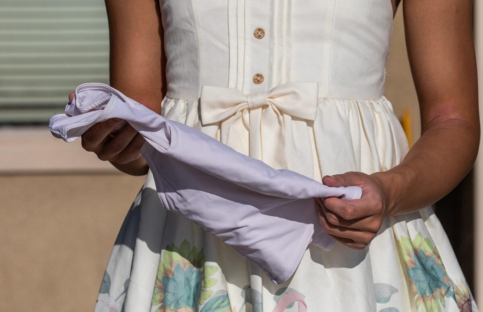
As far as I can tell, pixel (320, 159) is 39.8 inches from the camera.
The white compression garment lies at roughly 37.0 inches from the camera.
The depth at the fabric bow is 40.4 inches.
The distance from the fabric bow seen at (258, 111) to the white compression garment seen at (215, 182) is 5.1 inches.
The range from the camera to pixel (208, 214) is 37.0 inches.
